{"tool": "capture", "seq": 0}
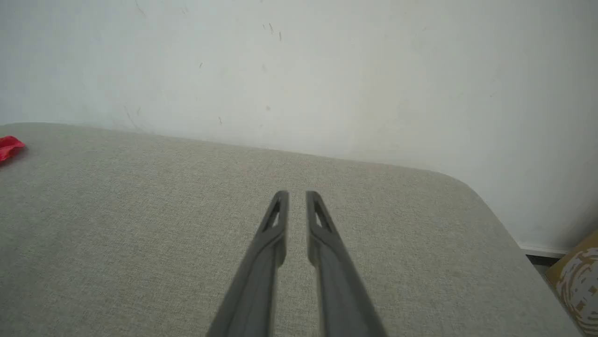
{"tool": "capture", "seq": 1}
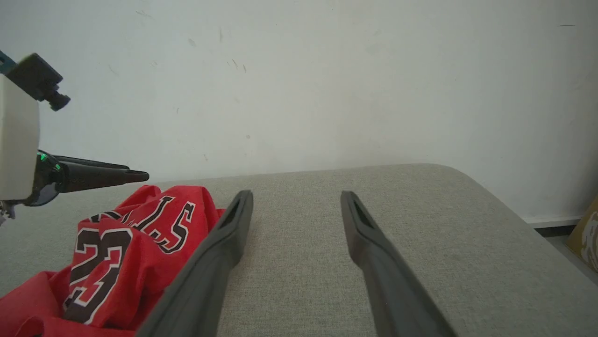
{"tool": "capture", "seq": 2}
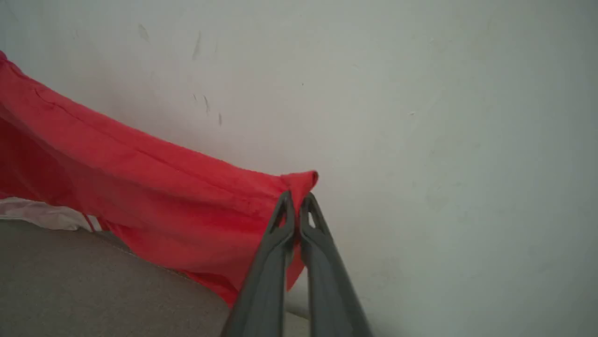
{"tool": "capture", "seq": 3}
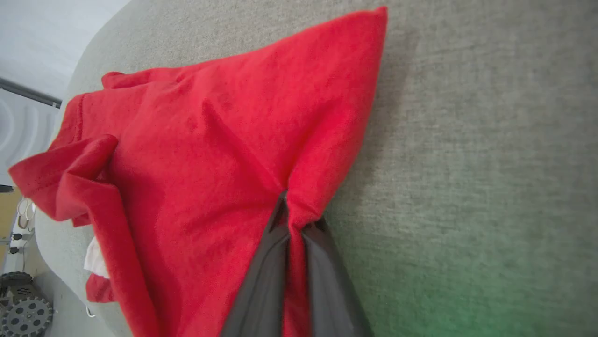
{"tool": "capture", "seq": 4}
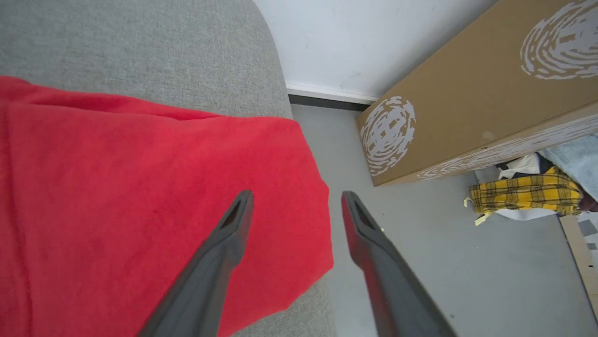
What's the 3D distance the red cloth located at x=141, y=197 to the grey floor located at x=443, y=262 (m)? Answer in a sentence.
It's about 0.86 meters.
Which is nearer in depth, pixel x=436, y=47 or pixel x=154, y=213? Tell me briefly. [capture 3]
Pixel x=436, y=47, by the look of it.
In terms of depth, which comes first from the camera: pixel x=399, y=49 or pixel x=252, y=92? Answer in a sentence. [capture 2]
That would be pixel x=399, y=49.
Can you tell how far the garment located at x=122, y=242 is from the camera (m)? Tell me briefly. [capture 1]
About 0.19 meters from the camera.
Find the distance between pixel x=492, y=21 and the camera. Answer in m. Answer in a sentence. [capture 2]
It's about 0.17 meters away.
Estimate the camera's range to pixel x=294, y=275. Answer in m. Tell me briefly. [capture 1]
Somewhere near 0.24 meters.
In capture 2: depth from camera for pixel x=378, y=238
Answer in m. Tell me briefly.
About 0.30 meters.
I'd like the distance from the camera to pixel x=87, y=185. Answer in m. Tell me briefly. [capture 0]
Somewhere near 0.32 meters.
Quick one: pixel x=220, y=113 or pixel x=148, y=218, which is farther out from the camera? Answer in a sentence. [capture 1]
Pixel x=220, y=113 is further.
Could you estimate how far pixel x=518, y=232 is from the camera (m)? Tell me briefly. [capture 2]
Depth: 0.25 meters.
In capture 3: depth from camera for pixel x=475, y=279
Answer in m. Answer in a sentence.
It's about 0.07 meters away.
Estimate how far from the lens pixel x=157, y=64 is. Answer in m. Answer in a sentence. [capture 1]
That's 0.50 meters.
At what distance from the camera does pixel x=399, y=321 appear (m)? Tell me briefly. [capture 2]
Somewhere near 0.39 meters.
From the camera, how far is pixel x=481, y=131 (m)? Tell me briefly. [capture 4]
Roughly 0.46 meters.
